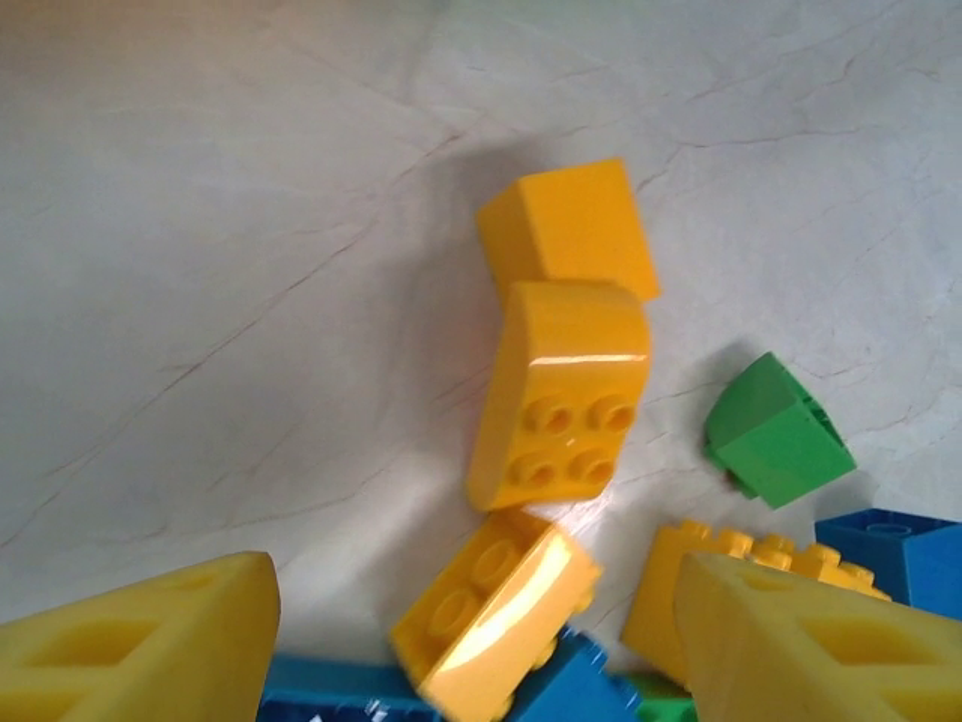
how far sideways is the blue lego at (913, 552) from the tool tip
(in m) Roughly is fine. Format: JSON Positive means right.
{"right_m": 0.14}

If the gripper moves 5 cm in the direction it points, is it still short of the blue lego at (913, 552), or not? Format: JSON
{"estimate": true}

